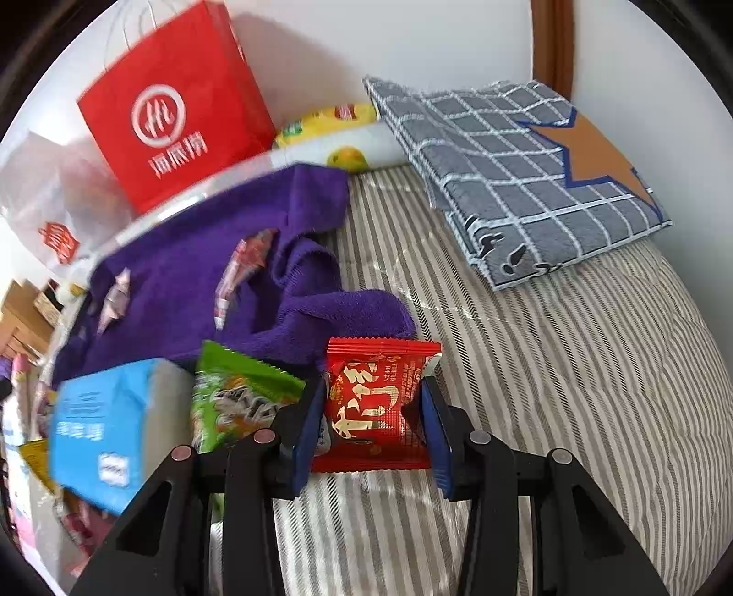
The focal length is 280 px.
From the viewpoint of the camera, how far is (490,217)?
16.2 centimetres

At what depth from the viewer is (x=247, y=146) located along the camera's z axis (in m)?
0.27

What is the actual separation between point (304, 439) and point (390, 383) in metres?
0.04

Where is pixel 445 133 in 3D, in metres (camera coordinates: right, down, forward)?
(0.062, -0.154, 0.203)

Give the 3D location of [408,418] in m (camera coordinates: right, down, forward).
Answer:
(0.013, 0.040, 0.100)

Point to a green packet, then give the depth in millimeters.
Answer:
[238,399], 111 millimeters

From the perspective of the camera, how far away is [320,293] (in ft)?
0.50

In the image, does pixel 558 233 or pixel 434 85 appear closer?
pixel 558 233

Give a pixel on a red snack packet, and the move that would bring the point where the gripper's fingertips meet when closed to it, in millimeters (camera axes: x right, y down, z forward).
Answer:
(371, 408), offset (-2, -1, -29)

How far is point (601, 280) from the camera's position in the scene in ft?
0.51

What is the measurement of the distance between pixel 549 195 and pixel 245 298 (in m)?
0.24

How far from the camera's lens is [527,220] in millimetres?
163

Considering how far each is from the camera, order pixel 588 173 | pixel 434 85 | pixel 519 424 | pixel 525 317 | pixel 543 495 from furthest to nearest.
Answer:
1. pixel 434 85
2. pixel 588 173
3. pixel 525 317
4. pixel 519 424
5. pixel 543 495

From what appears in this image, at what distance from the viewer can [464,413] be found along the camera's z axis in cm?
8.9

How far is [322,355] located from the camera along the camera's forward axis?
14.7 centimetres

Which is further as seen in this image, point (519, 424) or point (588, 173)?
point (588, 173)

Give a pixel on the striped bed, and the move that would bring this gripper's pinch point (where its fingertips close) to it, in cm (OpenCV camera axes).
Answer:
[527, 367], offset (8.3, -0.7, 0.6)

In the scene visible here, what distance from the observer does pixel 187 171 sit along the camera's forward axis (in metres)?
0.27

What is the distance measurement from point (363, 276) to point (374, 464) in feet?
0.42

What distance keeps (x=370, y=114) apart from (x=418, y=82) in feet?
0.39

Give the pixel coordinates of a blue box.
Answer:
(101, 427)
